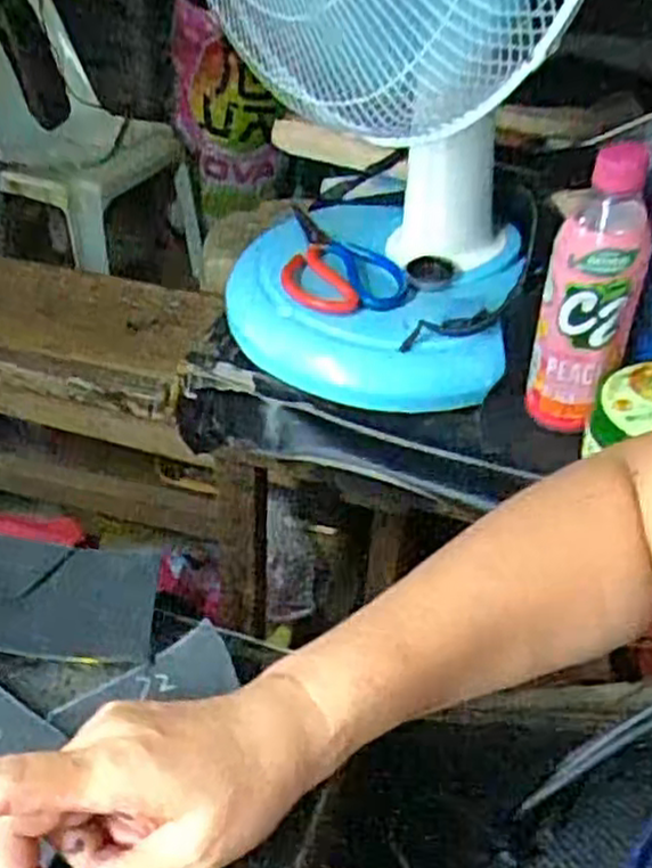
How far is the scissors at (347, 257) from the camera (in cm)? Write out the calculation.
Opposite edges: (294, 216), (412, 289)
True size across the line of sight ~ 12.2 cm
Size in pixels = sqrt((412 - 294)**2 + (289 - 216)**2) = 139 px
Focal length ~ 830 px
Distance from the camera = focal length * true size / size in pixels = 830 * 12.2 / 139 = 72.8 cm
